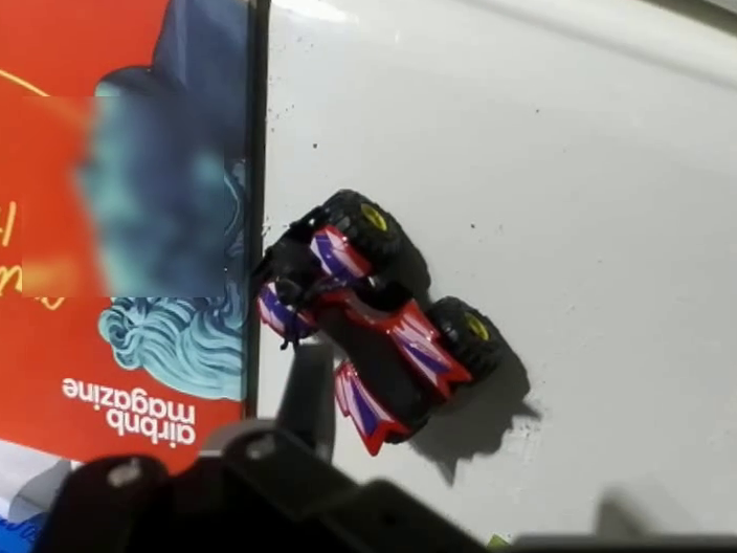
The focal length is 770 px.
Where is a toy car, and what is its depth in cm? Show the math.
Position in the image: (420, 351)
Endpoints: (295, 222), (442, 402)
Apparent size = sqrt((442 - 295)**2 + (402 - 222)**2) = 232 px
True size ~ 7.6 cm
Depth = focal length * true size / apparent size = 770 * 7.6 / 232 = 25.2 cm
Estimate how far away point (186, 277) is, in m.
0.30
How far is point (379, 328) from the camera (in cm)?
24.7
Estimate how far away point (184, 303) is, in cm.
30.3
